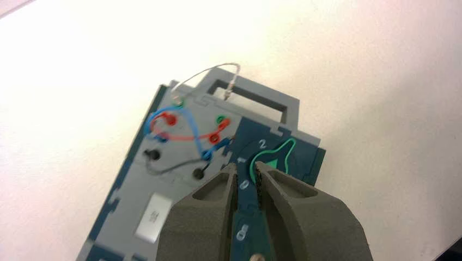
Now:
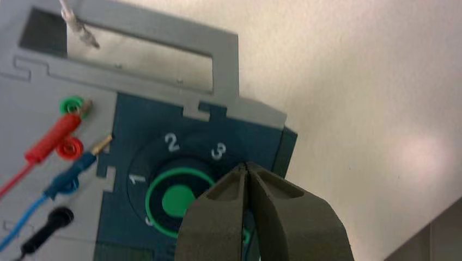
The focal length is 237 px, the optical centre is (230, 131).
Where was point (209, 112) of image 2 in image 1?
[282, 132]
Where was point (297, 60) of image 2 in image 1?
[323, 126]
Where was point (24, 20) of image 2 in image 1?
[212, 83]
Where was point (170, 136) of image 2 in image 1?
[262, 141]
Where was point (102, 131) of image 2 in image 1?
[231, 133]
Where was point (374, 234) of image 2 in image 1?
out of view
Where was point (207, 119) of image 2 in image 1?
[281, 135]
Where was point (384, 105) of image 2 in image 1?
[381, 161]
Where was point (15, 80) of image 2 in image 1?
[200, 105]
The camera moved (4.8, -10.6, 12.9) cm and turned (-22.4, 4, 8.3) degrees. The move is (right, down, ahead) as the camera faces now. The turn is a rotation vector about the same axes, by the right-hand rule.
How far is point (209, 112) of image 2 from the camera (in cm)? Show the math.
Same point in image 1: (282, 132)
Lens distortion: small
Corrected for the turn = (282, 132) rotated by (22.4, -4, -8.3) degrees = (261, 28)
Shift in y = 28 - 112 = -84 px
Pixels from centre = 28 - 131 = -103 px
Depth = (focal length * move down - pixels from centre * move ahead) / shift = (237 * (-10.6) - (-103) * 12.9) / (-84) = (-2512.2 - (-1328.7)) / (-84) = -1183.5 / (-84) = 14.1 cm
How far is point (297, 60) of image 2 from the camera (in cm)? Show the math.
Same point in image 1: (323, 126)
Lens distortion: small
Corrected for the turn = (323, 126) rotated by (22.4, -4, -8.3) degrees = (304, 15)
Shift in y = 15 - 60 = -45 px
Pixels from centre = 15 - 131 = -116 px
Depth = (focal length * move down - pixels from centre * move ahead) / shift = (237 * (-10.6) - (-116) * 12.9) / (-45) = (-2512.2 - (-1496.4)) / (-45) = -1015.8 / (-45) = 22.6 cm
